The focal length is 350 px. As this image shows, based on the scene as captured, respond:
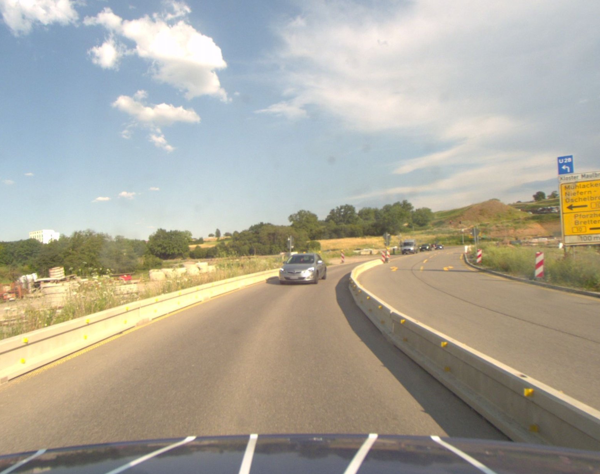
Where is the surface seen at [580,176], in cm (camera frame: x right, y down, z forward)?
(1296, -278, 1891)

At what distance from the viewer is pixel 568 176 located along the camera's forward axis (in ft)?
62.4

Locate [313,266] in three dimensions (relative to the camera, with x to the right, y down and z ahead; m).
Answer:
(0.48, 1.46, 17.51)

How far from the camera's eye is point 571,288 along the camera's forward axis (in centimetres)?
1356

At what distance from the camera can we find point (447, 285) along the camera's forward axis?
54.4ft

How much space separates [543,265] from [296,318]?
1226cm

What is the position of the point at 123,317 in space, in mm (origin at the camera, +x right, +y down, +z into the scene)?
(-3598, 1614, 6587)

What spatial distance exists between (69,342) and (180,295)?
15.0 ft

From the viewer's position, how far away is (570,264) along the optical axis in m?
15.8

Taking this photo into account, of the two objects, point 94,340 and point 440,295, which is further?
point 440,295

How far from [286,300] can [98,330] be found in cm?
673

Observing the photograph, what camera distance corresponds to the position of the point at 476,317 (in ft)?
29.9

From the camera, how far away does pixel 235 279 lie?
1630 centimetres

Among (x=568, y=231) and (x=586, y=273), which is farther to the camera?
(x=568, y=231)

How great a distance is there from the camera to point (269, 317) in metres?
8.89

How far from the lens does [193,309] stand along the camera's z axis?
10054mm

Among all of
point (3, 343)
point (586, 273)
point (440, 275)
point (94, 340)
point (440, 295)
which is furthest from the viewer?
point (440, 275)

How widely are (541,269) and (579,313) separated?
6.87 meters

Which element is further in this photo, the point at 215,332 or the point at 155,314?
the point at 155,314

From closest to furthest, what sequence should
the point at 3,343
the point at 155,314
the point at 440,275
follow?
the point at 3,343
the point at 155,314
the point at 440,275

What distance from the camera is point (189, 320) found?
8.48 metres

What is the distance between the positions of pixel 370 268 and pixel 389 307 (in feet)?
58.9

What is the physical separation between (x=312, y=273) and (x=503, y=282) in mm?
8485
